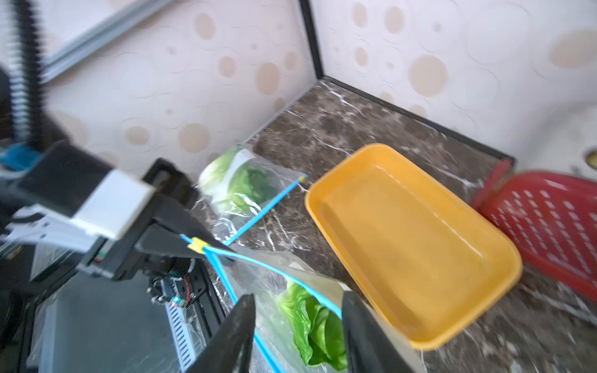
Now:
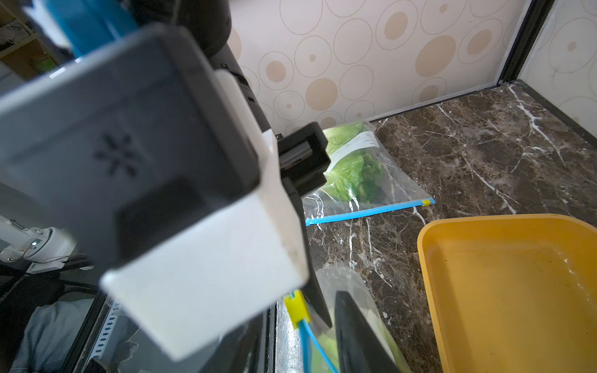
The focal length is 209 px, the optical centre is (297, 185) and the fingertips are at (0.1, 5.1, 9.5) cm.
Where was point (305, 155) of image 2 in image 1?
[165, 177]
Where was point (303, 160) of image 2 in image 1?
[168, 181]
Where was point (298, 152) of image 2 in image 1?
[159, 178]
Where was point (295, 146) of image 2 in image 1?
[154, 176]
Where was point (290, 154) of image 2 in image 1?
[156, 182]
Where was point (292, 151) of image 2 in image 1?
[155, 180]
